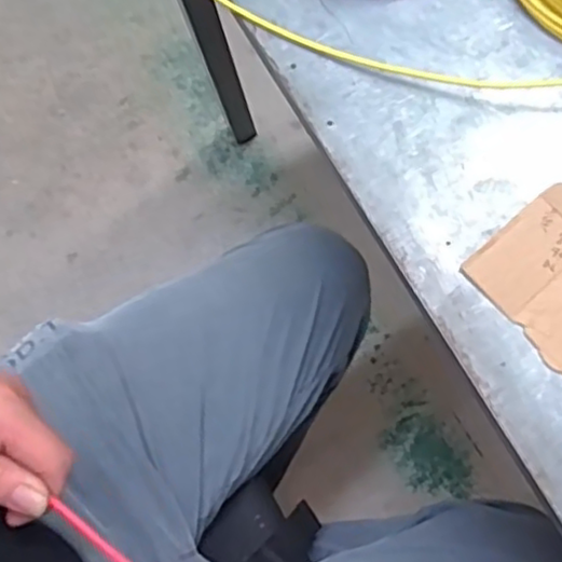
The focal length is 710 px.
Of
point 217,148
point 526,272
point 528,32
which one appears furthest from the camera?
point 217,148

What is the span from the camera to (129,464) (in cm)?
56.4

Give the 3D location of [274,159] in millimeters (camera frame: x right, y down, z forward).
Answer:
(-8, -206, 1212)

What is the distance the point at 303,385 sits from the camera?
64.7 cm

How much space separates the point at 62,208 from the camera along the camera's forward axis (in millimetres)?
1211

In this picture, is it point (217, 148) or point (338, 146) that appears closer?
point (338, 146)

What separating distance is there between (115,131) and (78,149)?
67 millimetres

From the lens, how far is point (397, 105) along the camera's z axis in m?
0.54

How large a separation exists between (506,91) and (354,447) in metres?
0.66

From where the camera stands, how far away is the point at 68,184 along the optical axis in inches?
47.98

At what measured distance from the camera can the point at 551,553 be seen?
0.57 meters

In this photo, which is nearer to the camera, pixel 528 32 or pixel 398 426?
pixel 528 32

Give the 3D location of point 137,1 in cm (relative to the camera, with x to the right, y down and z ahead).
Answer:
(-25.9, -51.6, 135.1)

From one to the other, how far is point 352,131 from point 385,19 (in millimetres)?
105

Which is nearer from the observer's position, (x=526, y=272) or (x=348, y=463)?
(x=526, y=272)

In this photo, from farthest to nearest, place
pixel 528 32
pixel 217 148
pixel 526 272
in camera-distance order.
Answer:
pixel 217 148, pixel 528 32, pixel 526 272

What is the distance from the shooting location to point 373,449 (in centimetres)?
105.4

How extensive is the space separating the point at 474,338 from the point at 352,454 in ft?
1.97

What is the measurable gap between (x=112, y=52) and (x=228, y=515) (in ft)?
2.93

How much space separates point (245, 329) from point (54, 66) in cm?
83.6

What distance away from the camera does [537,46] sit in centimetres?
54.4

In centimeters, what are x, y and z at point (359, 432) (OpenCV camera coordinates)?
(12.1, 22.8, 107.1)

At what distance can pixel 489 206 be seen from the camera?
1.668ft
